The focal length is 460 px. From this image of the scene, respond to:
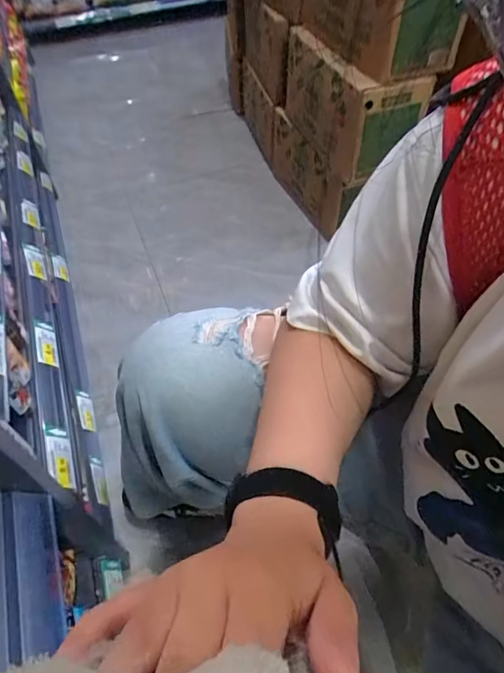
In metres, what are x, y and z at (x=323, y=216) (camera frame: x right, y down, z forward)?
(0.215, -0.363, 1.389)

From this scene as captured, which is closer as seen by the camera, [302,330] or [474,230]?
[474,230]

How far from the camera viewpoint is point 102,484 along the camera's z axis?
2.645ft

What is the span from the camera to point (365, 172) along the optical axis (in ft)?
3.698

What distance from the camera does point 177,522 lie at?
32.71 inches

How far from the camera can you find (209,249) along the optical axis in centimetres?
155.5

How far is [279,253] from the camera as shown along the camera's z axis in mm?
1352

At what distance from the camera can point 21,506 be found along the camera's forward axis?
49.7cm

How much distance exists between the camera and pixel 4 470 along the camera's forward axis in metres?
0.477

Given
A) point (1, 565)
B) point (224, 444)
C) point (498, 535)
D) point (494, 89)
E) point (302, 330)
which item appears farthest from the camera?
point (1, 565)

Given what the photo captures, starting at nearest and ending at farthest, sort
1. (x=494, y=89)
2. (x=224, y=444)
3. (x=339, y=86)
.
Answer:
1. (x=494, y=89)
2. (x=224, y=444)
3. (x=339, y=86)

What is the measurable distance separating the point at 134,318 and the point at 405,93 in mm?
869

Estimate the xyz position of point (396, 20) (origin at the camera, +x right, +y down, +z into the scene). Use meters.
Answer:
(0.275, -0.599, 0.871)

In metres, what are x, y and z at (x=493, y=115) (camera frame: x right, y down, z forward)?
(0.131, -0.120, 0.249)

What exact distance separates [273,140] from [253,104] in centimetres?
45.5

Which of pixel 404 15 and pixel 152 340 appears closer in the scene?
pixel 152 340

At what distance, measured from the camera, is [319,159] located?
1.273m

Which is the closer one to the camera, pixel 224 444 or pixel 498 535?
pixel 498 535

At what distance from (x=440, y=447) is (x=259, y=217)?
4.267 ft

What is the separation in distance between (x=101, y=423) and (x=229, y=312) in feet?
2.184

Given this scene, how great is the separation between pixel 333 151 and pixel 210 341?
0.941 meters

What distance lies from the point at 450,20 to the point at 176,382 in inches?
38.51

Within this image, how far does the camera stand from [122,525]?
2.838ft
